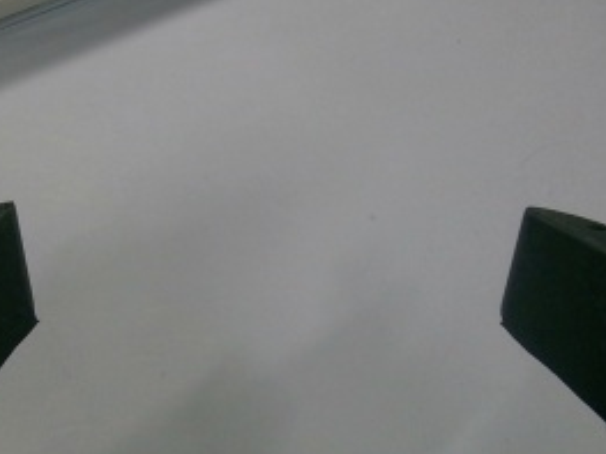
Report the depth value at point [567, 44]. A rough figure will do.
10 in
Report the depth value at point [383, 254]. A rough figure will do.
7 in
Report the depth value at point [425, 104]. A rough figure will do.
9 in
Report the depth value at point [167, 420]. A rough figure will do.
5 in
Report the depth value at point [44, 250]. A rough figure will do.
6 in
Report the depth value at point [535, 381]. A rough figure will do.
6 in
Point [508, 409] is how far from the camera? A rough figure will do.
6 in
